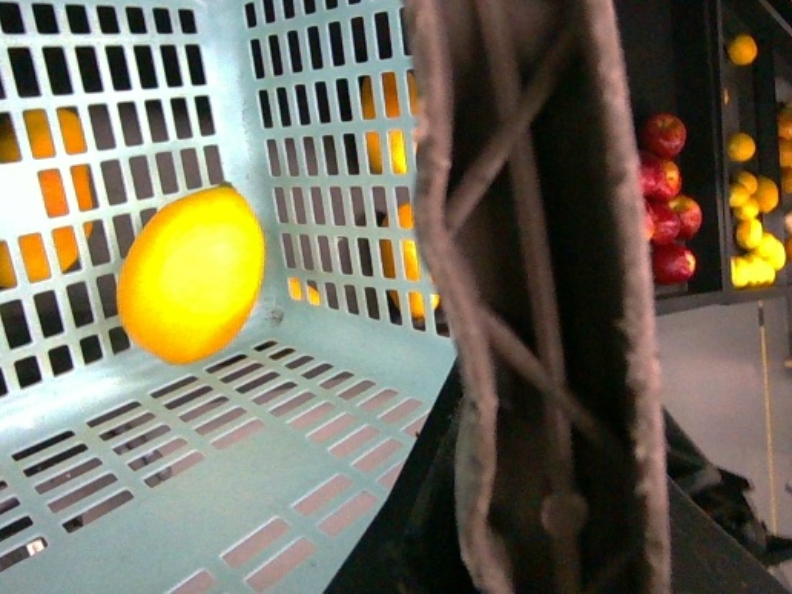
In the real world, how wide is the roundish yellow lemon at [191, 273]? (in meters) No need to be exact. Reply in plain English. In reality, the roundish yellow lemon at [191, 273] is 0.07 meters wide.
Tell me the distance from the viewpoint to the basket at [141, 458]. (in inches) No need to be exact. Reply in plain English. Seen from the camera, the basket at [141, 458] lies at a depth of 10 inches.
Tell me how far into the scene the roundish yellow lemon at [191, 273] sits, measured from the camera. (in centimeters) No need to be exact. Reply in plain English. The distance between the lens and the roundish yellow lemon at [191, 273] is 28 centimeters.
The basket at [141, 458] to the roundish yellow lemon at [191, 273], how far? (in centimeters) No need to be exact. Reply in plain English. The roundish yellow lemon at [191, 273] lies at a distance from the basket at [141, 458] of about 8 centimeters.
